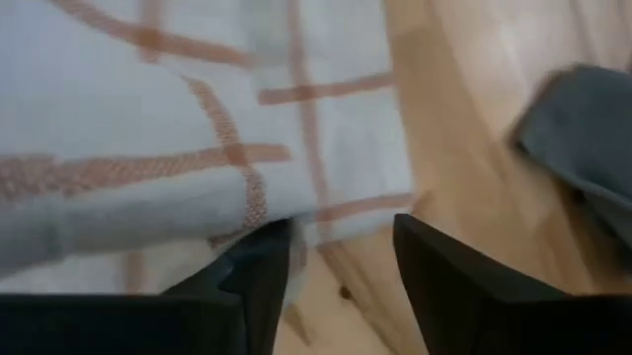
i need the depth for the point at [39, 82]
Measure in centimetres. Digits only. 10.5
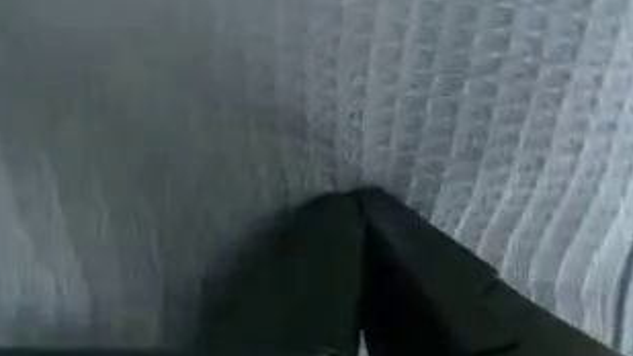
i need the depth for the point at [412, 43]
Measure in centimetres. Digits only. 9.4
